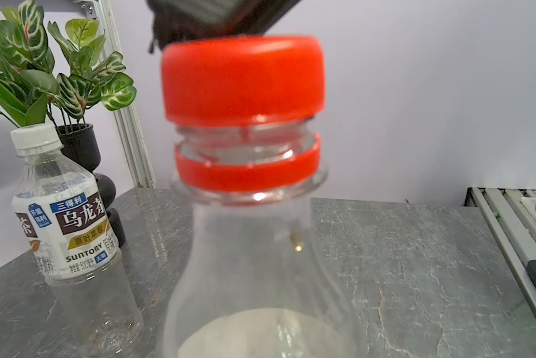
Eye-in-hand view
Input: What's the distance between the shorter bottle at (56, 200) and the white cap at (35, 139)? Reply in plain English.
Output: Estimated: 0.046 m.
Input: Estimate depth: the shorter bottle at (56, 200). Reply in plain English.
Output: Close to 0.240 m.
